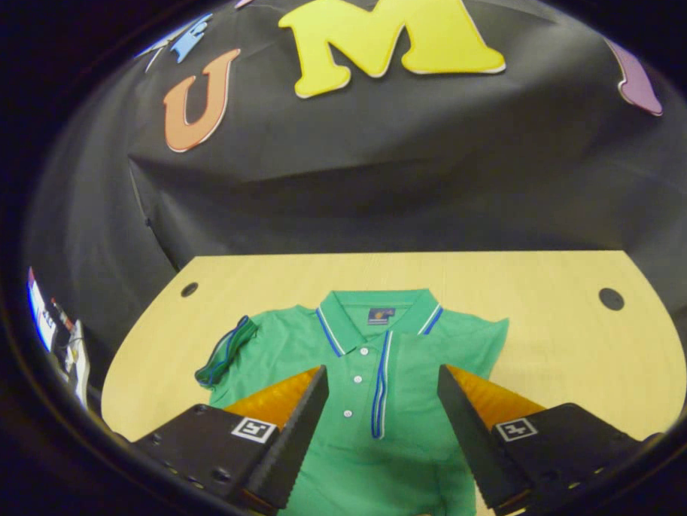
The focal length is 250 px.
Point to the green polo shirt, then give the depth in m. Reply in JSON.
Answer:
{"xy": [381, 447], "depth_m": 0.160}

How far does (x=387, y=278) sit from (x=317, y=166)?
257 millimetres

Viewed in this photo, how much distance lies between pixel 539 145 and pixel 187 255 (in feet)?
3.470

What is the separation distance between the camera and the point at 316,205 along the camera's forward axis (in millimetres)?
473

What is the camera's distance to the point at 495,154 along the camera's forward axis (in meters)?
0.277

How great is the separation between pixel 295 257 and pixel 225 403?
0.344 m

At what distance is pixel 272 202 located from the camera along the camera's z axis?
506 millimetres

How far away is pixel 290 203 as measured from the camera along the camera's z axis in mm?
491

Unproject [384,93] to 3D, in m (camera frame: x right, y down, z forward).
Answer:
(0.048, -0.282, 0.281)

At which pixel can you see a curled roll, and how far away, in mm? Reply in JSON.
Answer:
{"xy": [223, 352], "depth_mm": 277}

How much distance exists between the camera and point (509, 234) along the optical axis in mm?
355

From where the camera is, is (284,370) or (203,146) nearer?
(284,370)

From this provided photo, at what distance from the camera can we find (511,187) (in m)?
0.302

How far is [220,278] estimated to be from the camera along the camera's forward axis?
496 mm

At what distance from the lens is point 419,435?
0.526 feet

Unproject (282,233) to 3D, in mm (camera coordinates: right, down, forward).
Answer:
(-147, -65, 565)

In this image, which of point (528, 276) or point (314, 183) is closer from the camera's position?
point (528, 276)

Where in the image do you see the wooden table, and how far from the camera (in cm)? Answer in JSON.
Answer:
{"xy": [562, 343], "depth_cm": 18.6}

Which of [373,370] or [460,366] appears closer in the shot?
[460,366]

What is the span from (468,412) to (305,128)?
46.2 cm
